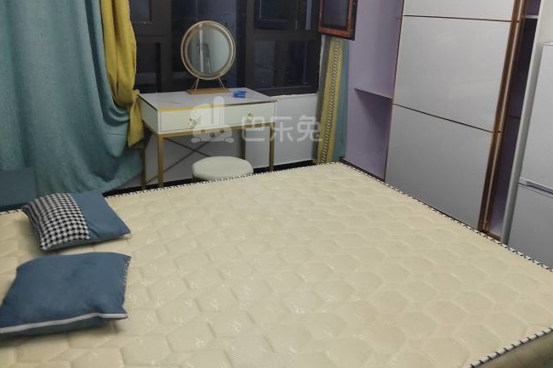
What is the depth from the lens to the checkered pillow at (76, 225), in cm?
191.0
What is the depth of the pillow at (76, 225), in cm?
191.0
